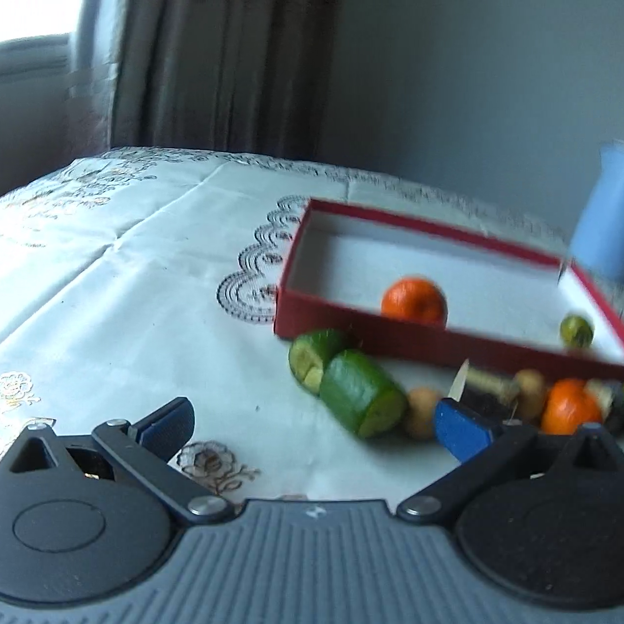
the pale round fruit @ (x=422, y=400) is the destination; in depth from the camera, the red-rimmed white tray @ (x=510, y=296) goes closer
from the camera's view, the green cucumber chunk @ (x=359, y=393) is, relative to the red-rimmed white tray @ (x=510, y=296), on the left.
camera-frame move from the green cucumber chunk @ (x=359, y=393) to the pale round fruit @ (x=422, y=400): 0.033 metres right, 0.007 metres down and 0.010 metres forward
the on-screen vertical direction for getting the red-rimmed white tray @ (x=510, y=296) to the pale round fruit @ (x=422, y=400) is down
